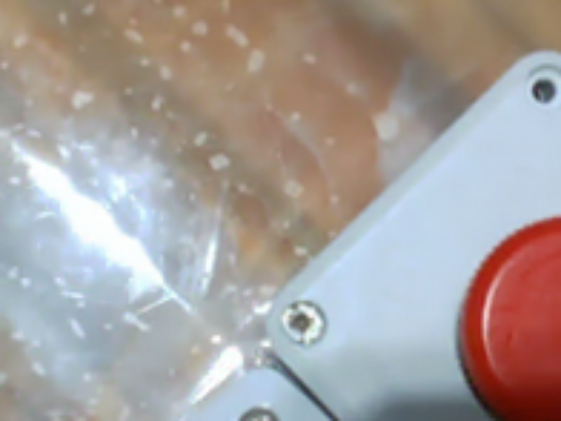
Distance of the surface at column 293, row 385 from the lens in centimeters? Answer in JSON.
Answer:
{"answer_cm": 21.7}
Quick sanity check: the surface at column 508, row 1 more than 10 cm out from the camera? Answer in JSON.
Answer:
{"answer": true}
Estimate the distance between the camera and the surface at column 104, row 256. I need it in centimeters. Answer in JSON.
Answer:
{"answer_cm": 28.7}
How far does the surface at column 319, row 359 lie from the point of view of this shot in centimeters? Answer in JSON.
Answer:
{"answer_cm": 21.9}
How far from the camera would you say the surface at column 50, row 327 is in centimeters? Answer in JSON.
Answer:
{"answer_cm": 28.5}
